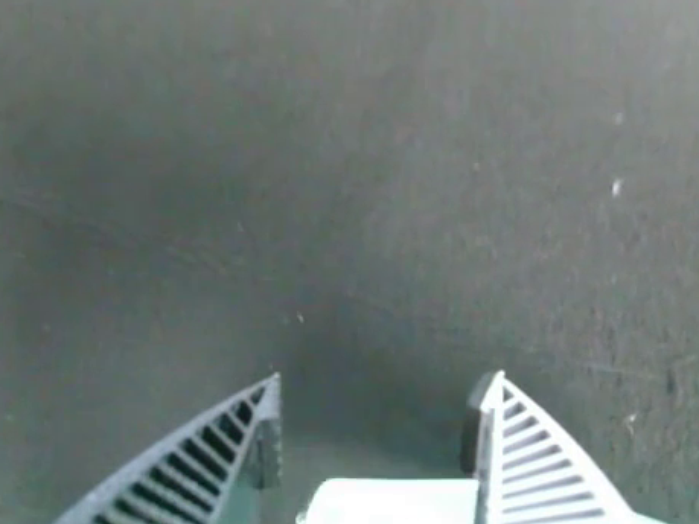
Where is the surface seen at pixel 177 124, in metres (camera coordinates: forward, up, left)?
(0.390, 0.077, 0.097)

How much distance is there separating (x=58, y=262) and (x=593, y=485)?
12.88 inches

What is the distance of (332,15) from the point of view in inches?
16.21

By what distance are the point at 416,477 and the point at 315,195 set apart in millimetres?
154

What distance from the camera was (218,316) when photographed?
1.152 feet

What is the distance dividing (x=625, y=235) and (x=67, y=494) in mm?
305

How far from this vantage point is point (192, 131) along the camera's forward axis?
1.274ft

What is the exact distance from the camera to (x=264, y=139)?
38.5 cm

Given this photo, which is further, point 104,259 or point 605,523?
point 104,259

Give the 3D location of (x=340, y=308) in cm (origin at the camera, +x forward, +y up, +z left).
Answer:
(35.1, -2.4, 0.5)

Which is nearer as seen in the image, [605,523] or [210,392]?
[605,523]

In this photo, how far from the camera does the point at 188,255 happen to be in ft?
1.19

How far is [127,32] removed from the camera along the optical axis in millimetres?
414

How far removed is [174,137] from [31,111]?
0.284 ft

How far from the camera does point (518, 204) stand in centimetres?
36.8

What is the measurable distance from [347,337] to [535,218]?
11.6 cm

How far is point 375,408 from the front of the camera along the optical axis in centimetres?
33.2

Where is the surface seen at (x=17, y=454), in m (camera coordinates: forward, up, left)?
(0.332, -0.094, 0.162)

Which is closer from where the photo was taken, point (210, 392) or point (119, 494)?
point (119, 494)

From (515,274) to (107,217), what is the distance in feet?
0.72

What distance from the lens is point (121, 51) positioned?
0.41m
